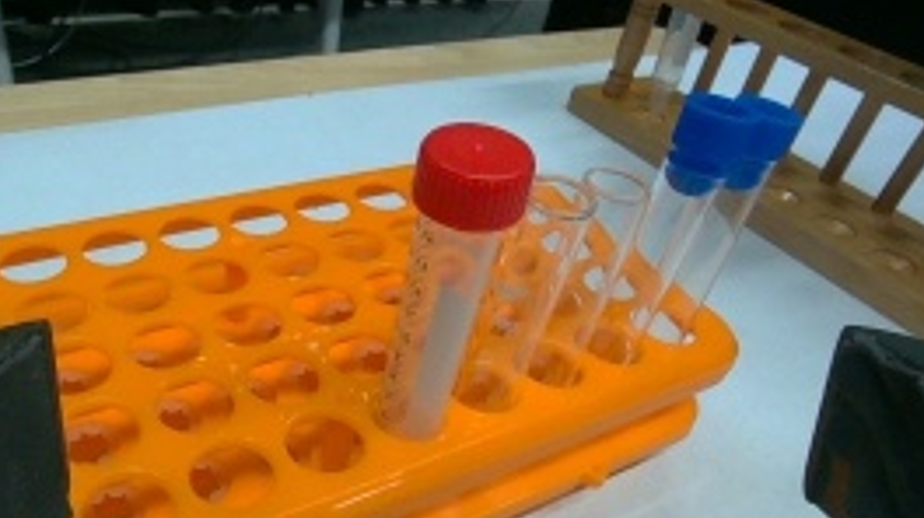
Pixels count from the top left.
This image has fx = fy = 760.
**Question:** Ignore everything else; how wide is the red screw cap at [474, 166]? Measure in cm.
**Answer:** 1.9

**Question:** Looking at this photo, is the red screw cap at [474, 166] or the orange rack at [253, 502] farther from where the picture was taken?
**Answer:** orange rack

